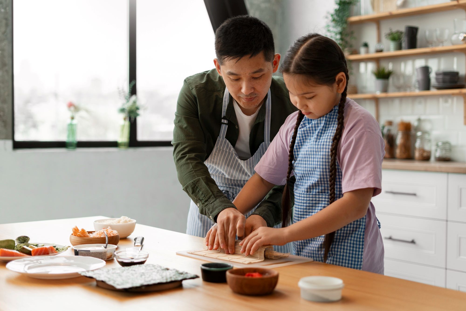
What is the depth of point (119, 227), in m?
1.591
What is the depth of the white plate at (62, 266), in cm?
114.0
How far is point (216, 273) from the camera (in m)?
1.030
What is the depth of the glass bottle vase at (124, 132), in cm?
362.9
